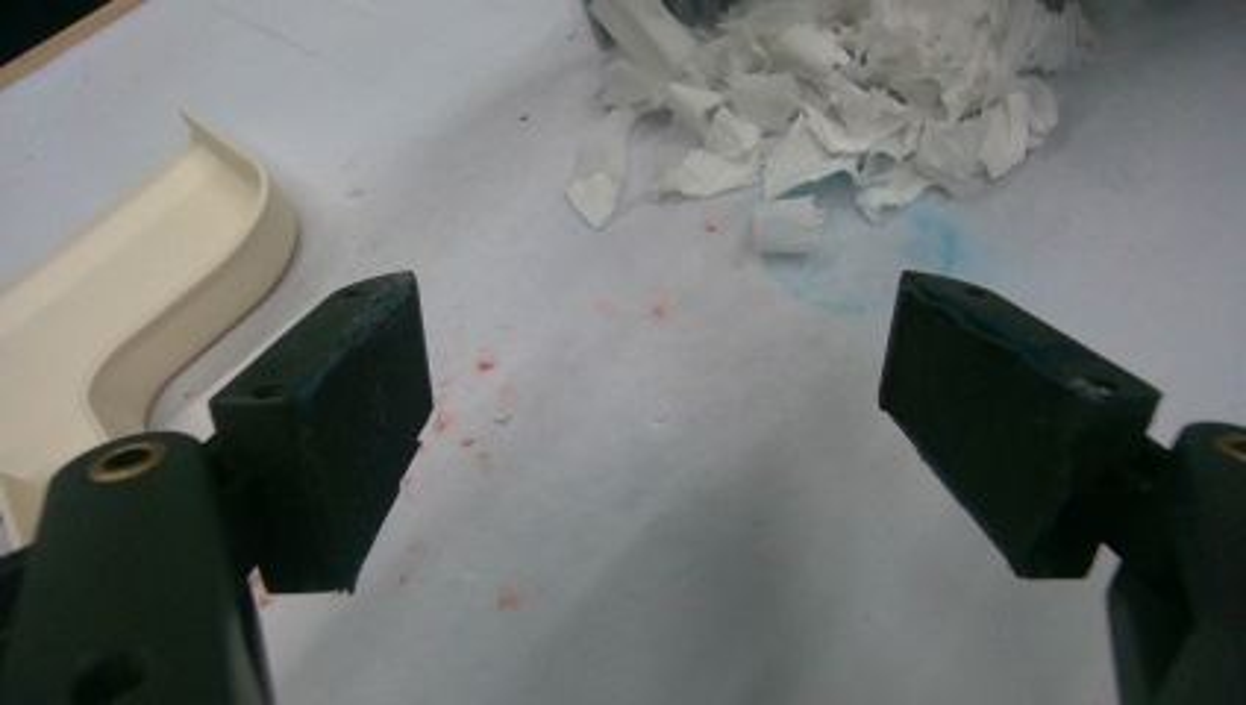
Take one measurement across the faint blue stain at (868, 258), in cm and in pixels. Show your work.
Actual size ≈ 4.5 cm
Opposite edges: (765, 258), (959, 258)
Apparent size = 959 - 765 = 194 px
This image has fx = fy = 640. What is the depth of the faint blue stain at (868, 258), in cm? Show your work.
Depth = focal length × actual size / apparent size = 640 × 4.5 / 194 = 14.8 cm
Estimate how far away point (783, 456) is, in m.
0.13
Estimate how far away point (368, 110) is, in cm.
23.6
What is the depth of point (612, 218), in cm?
18.0
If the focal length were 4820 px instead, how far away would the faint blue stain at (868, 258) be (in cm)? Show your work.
Depth = focal length × actual size / apparent size = 4820 × 4.5 / 194 = 111.8 cm
